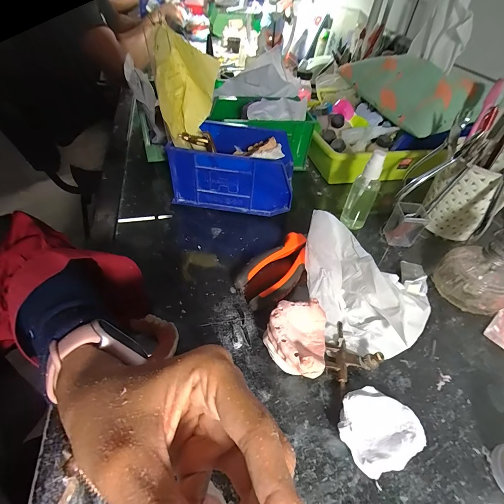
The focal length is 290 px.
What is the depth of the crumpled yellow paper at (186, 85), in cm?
38.2
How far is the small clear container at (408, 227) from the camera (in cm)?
39.7
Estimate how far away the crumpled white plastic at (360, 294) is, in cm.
31.5
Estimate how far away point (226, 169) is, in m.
0.386
